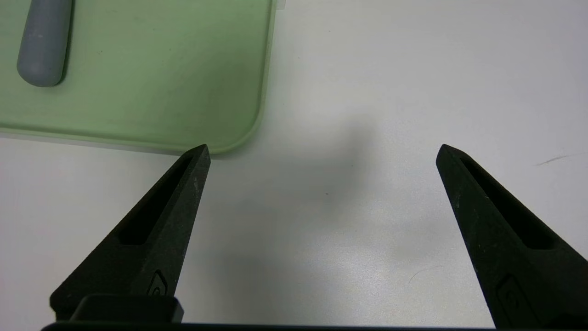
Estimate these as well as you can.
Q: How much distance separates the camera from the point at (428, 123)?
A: 20.6 cm
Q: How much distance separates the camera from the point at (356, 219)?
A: 20.4 cm
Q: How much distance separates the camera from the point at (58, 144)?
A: 21.3 cm
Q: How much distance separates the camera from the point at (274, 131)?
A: 21.0 cm
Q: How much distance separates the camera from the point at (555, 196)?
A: 20.0 cm
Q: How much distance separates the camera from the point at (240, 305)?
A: 20.3 cm
